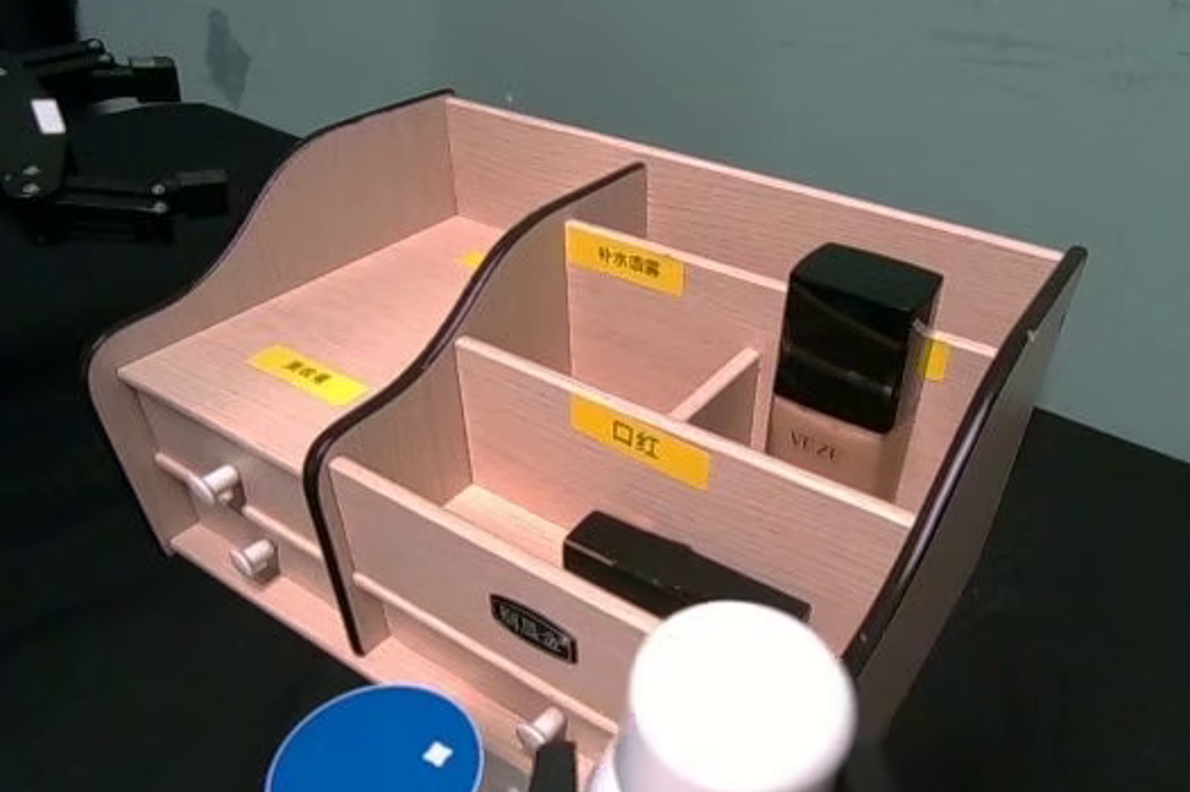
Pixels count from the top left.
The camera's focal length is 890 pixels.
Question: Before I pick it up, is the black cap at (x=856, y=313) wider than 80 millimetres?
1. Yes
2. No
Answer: 2. No

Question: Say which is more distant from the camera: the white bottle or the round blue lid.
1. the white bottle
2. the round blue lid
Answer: 2. the round blue lid

